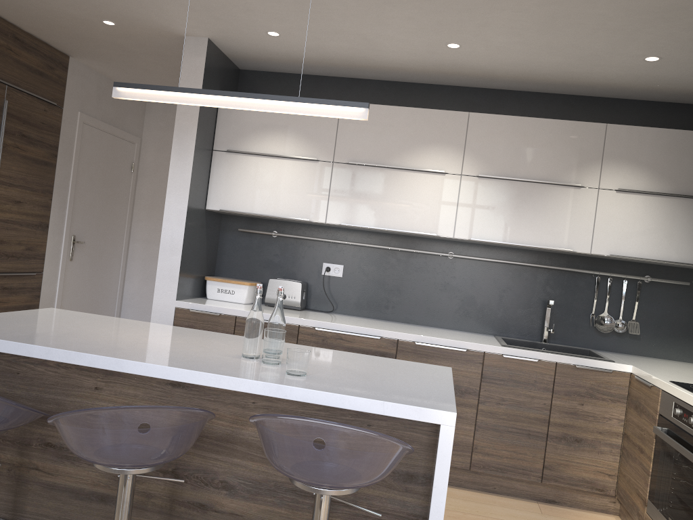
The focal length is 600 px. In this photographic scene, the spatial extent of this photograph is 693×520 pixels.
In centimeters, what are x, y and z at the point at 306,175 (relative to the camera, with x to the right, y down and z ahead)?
(-26, -55, 391)

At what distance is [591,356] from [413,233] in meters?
1.34

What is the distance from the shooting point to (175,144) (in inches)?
148

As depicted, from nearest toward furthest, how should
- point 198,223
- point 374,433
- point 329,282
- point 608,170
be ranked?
point 374,433, point 608,170, point 198,223, point 329,282

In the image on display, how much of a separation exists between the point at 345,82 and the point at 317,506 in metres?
3.18

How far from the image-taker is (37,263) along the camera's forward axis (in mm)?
4463

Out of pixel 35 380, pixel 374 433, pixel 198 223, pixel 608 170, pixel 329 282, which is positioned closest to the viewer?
pixel 374 433

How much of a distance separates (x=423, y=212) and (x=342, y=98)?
107 centimetres

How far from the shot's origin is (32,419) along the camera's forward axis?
1889 millimetres

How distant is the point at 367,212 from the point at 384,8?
1283 millimetres

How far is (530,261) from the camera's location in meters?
4.00

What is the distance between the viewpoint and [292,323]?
3.64 metres

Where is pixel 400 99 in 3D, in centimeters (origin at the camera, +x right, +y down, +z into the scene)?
(37, -111, 414)

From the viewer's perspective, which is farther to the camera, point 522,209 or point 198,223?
point 198,223

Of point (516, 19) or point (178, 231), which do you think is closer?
point (516, 19)

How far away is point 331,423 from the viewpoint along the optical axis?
58.8 inches

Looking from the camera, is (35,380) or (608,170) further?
(608,170)

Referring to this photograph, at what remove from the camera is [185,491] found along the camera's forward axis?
6.67ft

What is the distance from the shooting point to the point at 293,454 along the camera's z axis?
5.10 feet

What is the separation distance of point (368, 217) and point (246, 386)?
2192 millimetres

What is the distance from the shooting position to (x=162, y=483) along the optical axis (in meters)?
2.05

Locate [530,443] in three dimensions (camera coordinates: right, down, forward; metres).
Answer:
(1.04, 1.04, 3.40)

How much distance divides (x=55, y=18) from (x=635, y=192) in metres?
3.72
